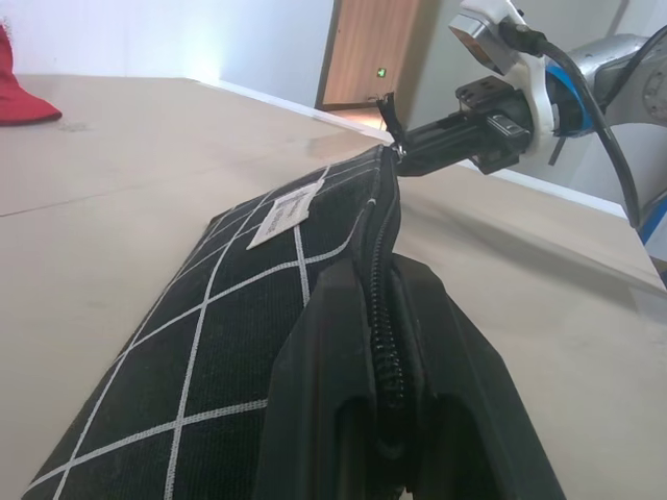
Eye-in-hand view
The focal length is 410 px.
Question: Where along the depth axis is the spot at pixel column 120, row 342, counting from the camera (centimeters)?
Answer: 17.2 cm

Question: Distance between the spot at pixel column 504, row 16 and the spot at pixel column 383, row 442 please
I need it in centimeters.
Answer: 25.8 cm

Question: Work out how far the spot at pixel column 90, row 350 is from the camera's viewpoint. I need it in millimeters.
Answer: 165 mm

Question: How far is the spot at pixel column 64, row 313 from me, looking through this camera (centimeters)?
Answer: 17.9 cm

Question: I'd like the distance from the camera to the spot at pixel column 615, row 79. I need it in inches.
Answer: 10.5 in

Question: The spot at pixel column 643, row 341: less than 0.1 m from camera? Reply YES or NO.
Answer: NO

